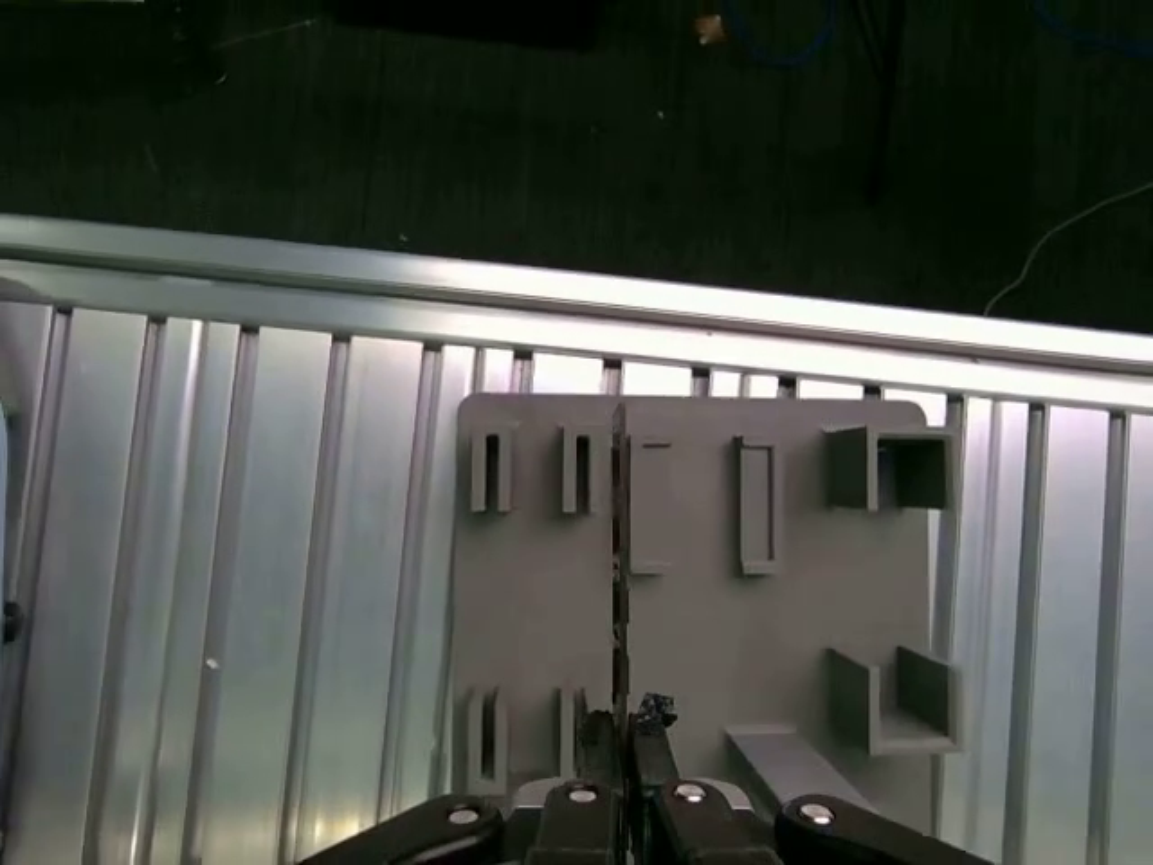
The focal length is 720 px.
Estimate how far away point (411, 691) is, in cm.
30.4
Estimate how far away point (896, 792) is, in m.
0.308
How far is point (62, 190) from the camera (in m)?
1.107
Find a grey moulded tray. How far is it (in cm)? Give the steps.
Pixel: (775, 539)
Edge pixels: (452, 606), (926, 614)
Span in the image = sqrt((926 - 452)^2 + (614 - 606)^2) = 474 px
Physical span ≈ 20.6 cm
Depth = focal length * physical span / span in the image = 720 * 20.6 / 474 = 31.3 cm
